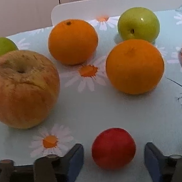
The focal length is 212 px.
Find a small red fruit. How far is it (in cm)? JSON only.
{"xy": [113, 148], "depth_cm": 14.0}
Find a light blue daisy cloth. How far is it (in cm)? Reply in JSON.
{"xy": [87, 108], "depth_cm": 20.6}
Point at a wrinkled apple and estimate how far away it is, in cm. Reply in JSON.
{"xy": [21, 89], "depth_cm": 15.0}
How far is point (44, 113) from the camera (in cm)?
17.1
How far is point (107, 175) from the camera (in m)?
0.160
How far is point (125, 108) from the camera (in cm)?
20.5
